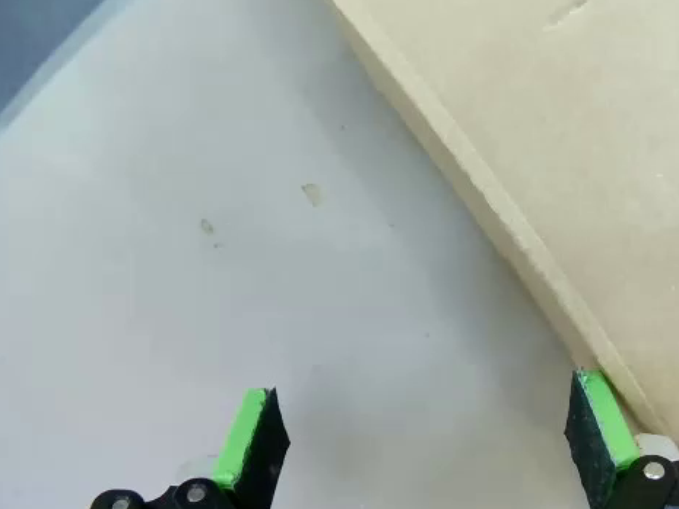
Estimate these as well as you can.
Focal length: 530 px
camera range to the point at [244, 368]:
0.260 m
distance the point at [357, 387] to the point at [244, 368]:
0.058 m
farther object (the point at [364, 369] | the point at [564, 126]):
the point at [364, 369]
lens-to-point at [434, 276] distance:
0.239 m
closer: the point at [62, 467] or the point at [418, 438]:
the point at [418, 438]
